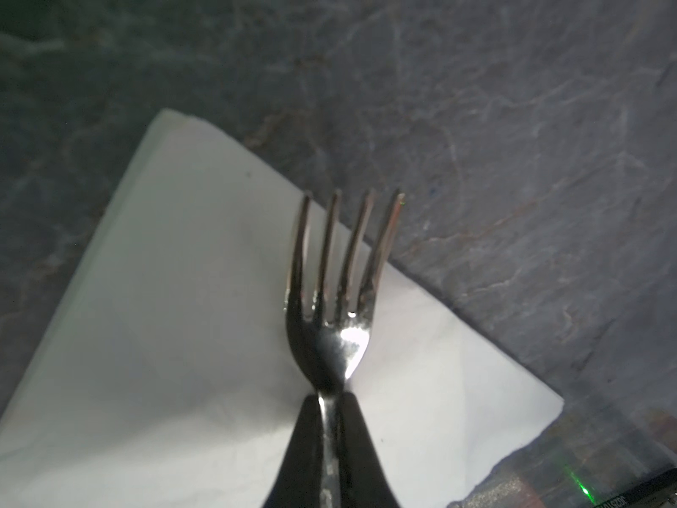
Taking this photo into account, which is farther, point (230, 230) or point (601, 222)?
point (601, 222)

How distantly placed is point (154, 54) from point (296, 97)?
2.4cm

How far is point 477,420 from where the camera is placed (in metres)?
0.13

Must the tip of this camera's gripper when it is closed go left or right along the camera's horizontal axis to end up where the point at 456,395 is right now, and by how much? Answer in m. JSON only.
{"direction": "right", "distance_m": 0.053}

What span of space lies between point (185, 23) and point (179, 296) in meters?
0.05

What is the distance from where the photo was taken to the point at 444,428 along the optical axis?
0.410ft

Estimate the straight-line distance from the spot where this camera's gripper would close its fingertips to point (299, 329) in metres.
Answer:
0.04

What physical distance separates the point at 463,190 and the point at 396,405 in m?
0.07

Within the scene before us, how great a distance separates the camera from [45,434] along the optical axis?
6.9cm

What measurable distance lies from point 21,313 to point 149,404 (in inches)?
1.38

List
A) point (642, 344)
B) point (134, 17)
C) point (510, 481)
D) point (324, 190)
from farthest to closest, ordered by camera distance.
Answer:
1. point (510, 481)
2. point (642, 344)
3. point (324, 190)
4. point (134, 17)

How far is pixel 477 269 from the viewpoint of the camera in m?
0.09

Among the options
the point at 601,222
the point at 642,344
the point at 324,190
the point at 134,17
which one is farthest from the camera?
the point at 642,344

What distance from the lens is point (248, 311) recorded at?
2.75 inches

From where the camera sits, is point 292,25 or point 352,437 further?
point 352,437

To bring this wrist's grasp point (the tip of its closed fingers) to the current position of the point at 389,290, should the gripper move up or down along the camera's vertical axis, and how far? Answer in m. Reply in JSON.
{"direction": "up", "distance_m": 0.040}

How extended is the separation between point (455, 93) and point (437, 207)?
0.97 inches

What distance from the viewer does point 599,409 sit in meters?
0.17

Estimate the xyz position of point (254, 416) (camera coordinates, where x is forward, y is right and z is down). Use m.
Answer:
(0.087, -0.026, 0.047)

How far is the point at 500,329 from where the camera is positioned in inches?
4.27

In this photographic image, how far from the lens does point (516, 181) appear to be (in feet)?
0.26

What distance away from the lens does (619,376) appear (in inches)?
6.28

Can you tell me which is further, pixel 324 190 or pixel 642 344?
pixel 642 344

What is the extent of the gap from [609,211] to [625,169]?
0.01 meters

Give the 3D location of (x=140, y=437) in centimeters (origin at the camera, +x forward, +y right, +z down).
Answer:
(7.8, -5.6, 4.8)

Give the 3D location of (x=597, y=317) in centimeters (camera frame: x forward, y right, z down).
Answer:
(12.5, 10.7, 2.4)

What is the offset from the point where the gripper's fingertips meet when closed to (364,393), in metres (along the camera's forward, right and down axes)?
(0.002, 0.015, -0.006)
